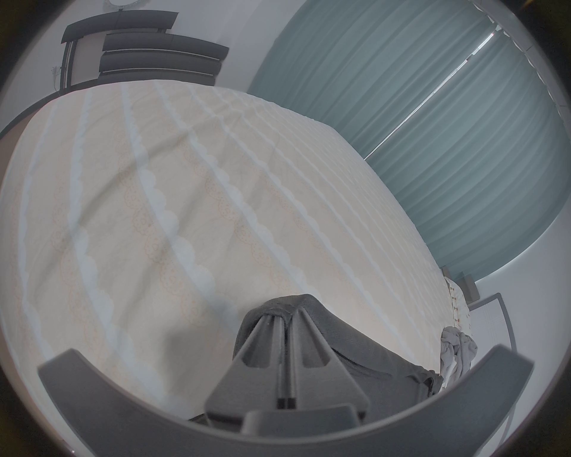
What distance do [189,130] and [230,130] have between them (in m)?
0.075

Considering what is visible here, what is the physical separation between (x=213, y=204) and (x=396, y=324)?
0.343 metres

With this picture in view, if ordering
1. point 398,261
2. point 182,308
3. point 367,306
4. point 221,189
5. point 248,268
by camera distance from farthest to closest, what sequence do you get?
point 398,261 > point 367,306 > point 221,189 > point 248,268 > point 182,308

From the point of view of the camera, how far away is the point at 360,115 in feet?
3.519

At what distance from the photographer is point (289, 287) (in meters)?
0.148

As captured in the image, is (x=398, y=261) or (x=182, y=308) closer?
(x=182, y=308)

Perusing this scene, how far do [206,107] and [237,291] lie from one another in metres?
0.338

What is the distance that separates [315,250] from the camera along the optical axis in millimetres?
193

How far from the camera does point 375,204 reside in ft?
1.535

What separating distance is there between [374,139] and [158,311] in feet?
5.162

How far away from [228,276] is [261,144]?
0.791ft

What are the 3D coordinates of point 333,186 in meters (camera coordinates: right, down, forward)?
(0.110, -0.093, 0.329)

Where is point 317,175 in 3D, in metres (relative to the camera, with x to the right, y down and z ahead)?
(0.070, -0.111, 0.312)

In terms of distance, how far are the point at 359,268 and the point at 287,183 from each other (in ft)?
0.582

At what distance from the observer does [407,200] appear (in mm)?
1125

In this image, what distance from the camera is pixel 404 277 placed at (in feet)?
1.050

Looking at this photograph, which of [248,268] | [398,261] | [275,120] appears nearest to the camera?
[248,268]

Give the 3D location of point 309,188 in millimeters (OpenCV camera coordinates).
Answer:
(44, -72, 266)

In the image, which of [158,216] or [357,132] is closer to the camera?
[158,216]

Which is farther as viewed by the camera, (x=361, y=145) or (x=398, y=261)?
(x=361, y=145)

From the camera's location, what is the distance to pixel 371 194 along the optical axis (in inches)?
19.99

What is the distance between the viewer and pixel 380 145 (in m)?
1.090

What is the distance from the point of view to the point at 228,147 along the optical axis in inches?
8.10
